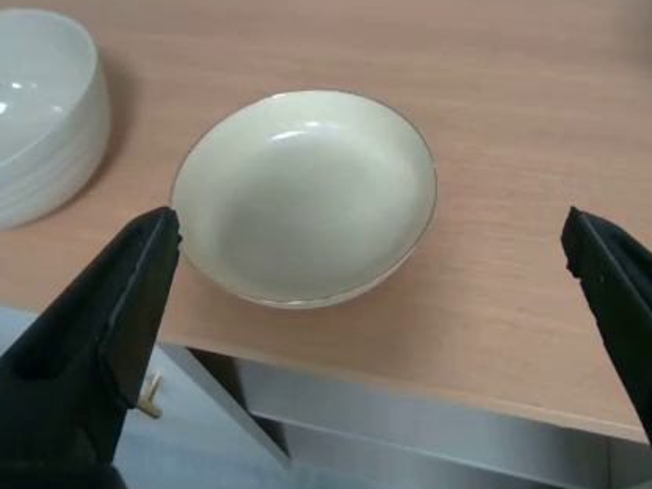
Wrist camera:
The spot at pixel x=406, y=202 sits 10.7 in from the camera.
Going straight from the spot at pixel x=406, y=202 to the spot at pixel x=206, y=115 covers 6.0 in.
From the lens, the spot at pixel x=566, y=163 is about 11.2 in away.
As the crow flies, the spot at pixel x=405, y=336 to the spot at pixel x=196, y=213 is 5.1 in.
